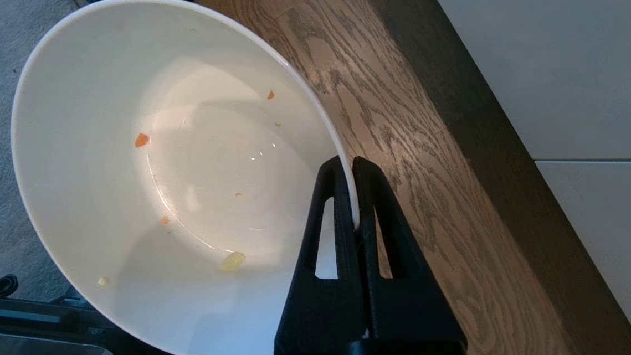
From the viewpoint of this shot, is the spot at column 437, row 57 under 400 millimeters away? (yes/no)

no

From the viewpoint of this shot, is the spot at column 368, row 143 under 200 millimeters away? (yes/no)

no

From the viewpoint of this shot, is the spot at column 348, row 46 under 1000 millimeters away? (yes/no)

yes

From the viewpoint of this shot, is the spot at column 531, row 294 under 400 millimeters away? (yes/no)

no

